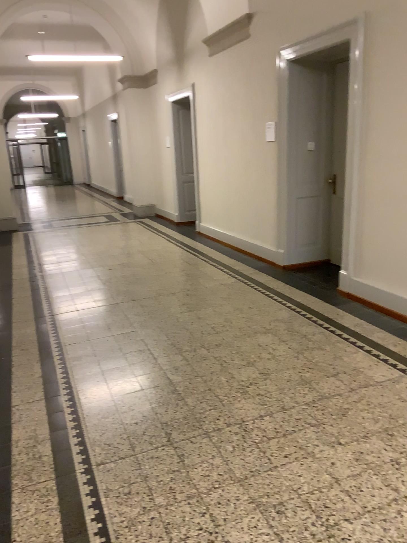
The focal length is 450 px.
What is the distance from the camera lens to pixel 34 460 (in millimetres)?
2320

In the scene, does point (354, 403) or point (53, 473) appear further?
point (354, 403)

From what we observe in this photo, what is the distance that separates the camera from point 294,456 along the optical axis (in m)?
2.26

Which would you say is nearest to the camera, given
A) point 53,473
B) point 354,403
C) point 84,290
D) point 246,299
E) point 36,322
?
point 53,473

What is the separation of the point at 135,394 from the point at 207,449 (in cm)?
74

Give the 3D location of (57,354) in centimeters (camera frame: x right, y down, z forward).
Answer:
(-114, 70, 352)

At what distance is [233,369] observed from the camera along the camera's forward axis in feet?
10.4

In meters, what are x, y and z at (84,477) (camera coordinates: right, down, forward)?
(-0.57, 1.03, 2.18)

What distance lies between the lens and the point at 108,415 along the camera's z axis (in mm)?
2682

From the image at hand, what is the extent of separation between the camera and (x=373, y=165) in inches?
157

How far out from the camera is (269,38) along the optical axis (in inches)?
191

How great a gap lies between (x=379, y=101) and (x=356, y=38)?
577 millimetres

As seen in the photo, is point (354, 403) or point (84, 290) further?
point (84, 290)

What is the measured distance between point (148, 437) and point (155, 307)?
2.01m

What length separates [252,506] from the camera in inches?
77.2

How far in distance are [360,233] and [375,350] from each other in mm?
1268

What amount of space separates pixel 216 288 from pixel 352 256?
143cm

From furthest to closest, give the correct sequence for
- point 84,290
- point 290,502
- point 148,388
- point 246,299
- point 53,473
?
1. point 84,290
2. point 246,299
3. point 148,388
4. point 53,473
5. point 290,502

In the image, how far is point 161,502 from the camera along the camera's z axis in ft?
6.59

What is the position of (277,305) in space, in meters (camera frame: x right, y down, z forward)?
(0.72, 0.38, 4.28)

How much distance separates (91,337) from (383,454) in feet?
8.02

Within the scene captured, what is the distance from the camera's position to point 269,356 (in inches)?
131

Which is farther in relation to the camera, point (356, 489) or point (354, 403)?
point (354, 403)
